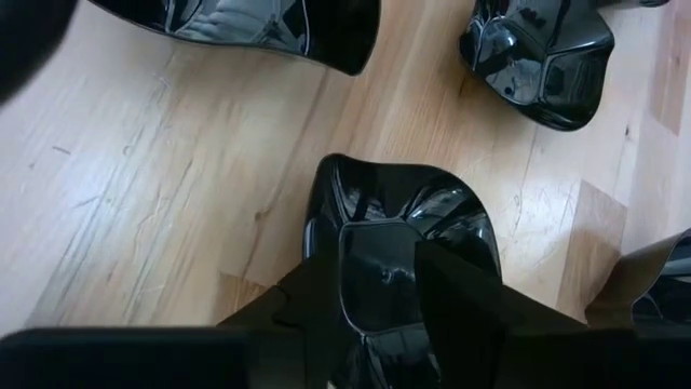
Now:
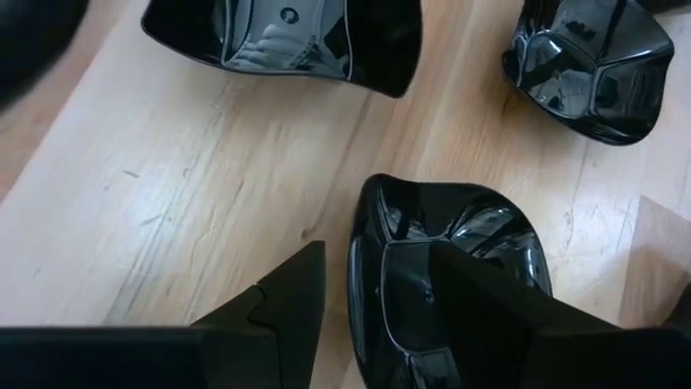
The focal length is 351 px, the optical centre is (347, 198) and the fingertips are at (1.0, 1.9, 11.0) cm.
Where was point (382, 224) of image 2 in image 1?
[338, 205]
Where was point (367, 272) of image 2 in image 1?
[322, 253]
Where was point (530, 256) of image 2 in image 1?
[481, 236]
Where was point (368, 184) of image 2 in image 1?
[324, 164]
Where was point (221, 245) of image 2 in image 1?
[168, 228]
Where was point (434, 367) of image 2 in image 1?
[389, 346]
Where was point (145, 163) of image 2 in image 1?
[78, 139]
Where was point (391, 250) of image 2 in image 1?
[348, 231]
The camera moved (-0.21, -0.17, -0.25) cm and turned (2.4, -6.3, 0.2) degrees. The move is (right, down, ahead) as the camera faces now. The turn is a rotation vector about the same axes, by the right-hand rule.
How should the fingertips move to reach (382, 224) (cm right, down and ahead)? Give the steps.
Match in image 1: (338, 205)
Lens distortion: small
Without the rotation = (338, 205) rotated by (-2.4, 6.3, -0.2) degrees = (377, 220)
Shift in x = 377 - 382 = -5 px, too small to triangulate
Estimated depth ≈ 12.3 cm
Right of the camera = (x - centre x) · depth / focal length = (382 - 347) · 12.3 / 351 = 1.2 cm
Down from the camera = (y - centre y) · depth / focal length = (224 - 198) · 12.3 / 351 = 0.9 cm
From the fingertips = (right, down, depth) - fingertips = (1.2, 0.9, 12.3) - (1.0, 1.9, 11.0) = (0.2, -1.0, 1.3) cm
Between the fingers? no
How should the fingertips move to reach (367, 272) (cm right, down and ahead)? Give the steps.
Match in image 1: (322, 253)
Lens distortion: small
Without the rotation = (322, 253) rotated by (-2.4, 6.3, -0.2) degrees = (361, 268)
Shift in x = 361 - 367 = -6 px, too small to triangulate
Estimated depth ≈ 12.0 cm
Right of the camera = (x - centre x) · depth / focal length = (367 - 347) · 12.0 / 351 = 0.7 cm
Down from the camera = (y - centre y) · depth / focal length = (272 - 198) · 12.0 / 351 = 2.5 cm
From the fingertips = (right, down, depth) - fingertips = (0.7, 2.5, 12.0) - (1.0, 1.9, 11.0) = (-0.3, 0.6, 1.0) cm
Between the fingers? maybe
